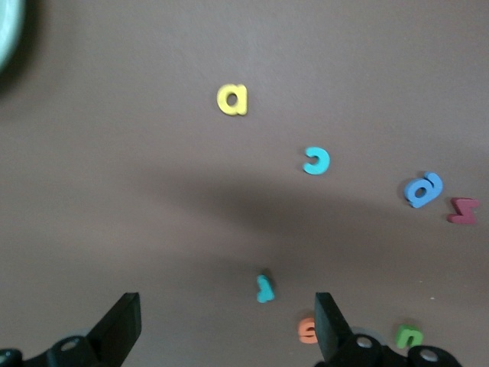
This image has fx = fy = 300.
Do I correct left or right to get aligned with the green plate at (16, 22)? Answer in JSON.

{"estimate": "left"}

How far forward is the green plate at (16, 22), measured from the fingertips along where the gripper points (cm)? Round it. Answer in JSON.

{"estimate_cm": 8}

